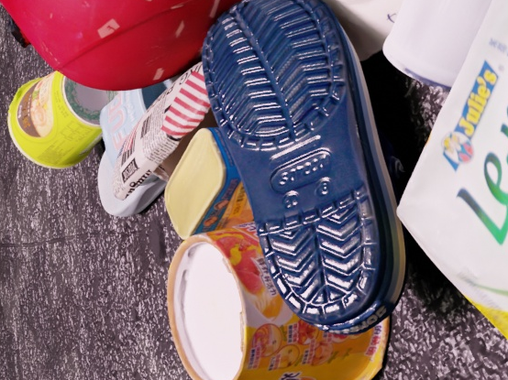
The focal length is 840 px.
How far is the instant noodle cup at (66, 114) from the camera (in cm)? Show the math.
Edges: (9, 104), (100, 139)
True size ≈ 10.8 cm
Size in pixels = √((100 - 9)² + (139 - 104)²) = 97 px
Distance = focal length · true size / size in pixels = 840 · 10.8 / 97 = 93.5 cm
